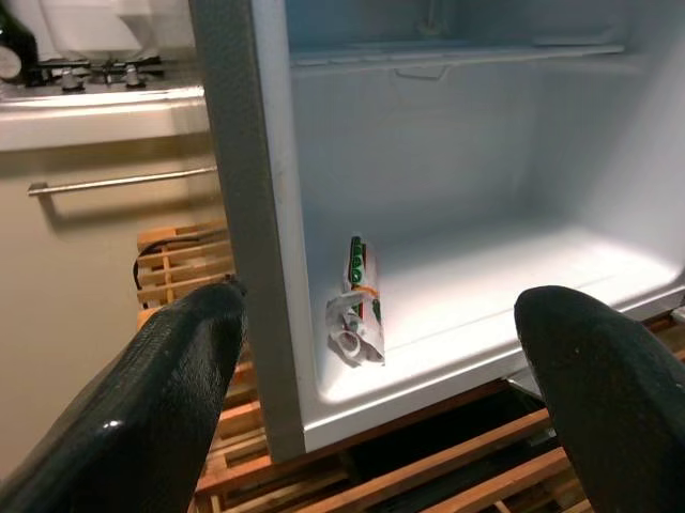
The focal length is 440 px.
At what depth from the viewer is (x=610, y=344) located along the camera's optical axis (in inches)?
2.77

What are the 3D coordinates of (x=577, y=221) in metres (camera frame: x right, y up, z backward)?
(0.243, 0.036, -0.456)

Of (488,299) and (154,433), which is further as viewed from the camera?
(488,299)

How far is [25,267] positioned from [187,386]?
62.9 cm

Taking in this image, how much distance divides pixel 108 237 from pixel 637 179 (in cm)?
61.7

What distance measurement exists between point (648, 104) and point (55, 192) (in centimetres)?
63.1

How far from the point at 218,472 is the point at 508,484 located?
18.4 centimetres

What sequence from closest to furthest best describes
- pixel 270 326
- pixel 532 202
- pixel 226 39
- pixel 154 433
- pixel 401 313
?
pixel 154 433, pixel 226 39, pixel 270 326, pixel 401 313, pixel 532 202

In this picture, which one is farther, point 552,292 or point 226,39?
point 226,39

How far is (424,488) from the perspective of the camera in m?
0.286

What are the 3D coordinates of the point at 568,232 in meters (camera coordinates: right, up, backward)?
(0.229, 0.025, -0.447)

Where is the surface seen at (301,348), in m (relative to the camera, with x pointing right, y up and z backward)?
(-0.025, -0.052, -0.243)

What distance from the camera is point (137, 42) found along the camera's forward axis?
0.788m

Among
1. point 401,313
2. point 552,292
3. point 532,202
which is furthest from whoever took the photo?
point 532,202

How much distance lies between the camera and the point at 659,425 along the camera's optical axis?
5.9 cm

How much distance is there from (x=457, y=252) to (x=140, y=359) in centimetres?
39.0

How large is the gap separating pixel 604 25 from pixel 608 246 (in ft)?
0.653

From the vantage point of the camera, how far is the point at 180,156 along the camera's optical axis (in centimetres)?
57.6

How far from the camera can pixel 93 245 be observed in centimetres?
58.4

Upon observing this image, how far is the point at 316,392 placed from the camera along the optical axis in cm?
26.7

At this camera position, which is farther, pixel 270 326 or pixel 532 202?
pixel 532 202

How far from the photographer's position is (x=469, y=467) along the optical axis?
0.294 m

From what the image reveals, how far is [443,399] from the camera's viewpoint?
0.314 metres
